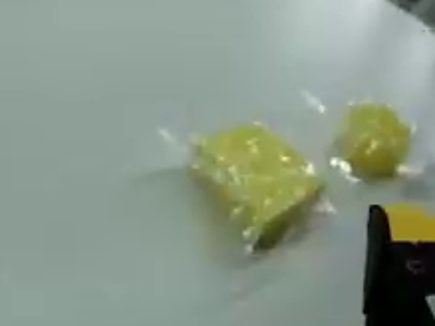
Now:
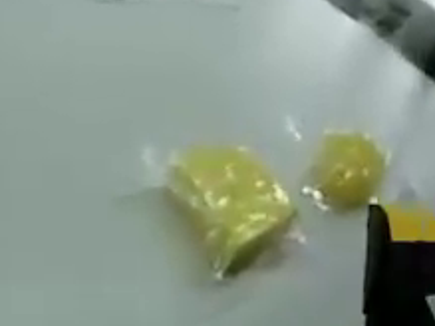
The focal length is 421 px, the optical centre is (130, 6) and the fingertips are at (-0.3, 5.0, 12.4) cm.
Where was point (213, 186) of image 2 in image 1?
[237, 162]
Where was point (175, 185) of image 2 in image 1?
[198, 163]
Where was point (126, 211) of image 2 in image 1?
[145, 193]
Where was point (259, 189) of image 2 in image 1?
[284, 163]
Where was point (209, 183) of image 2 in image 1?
[233, 159]
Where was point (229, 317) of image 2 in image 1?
[255, 297]
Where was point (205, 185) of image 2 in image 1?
[229, 161]
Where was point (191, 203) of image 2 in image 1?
[216, 179]
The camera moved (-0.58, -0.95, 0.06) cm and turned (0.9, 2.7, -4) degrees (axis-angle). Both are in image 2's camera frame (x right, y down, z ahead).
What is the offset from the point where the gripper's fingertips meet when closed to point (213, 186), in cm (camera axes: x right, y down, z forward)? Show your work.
Match in image 1: (237, 162)
Lens distortion: too large to triangulate
Estimated depth ~ 28.8 cm
Right of the camera ~ 6.2 cm
Down from the camera ~ 13.4 cm
Offset = (right, down, depth) - fingertips = (6.2, 13.4, 28.8) - (-0.3, 5.0, 12.4) = (6.5, 8.4, 16.4) cm
Between the fingers? no
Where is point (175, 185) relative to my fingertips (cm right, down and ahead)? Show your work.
Match in image 1: (198, 163)
Lens distortion: too large to triangulate
Estimated depth ~ 29.5 cm
Right of the camera ~ 3.4 cm
Down from the camera ~ 13.5 cm
Offset = (right, down, depth) - fingertips = (3.4, 13.5, 29.5) - (-0.3, 5.0, 12.4) = (3.7, 8.5, 17.1) cm
Between the fingers? no
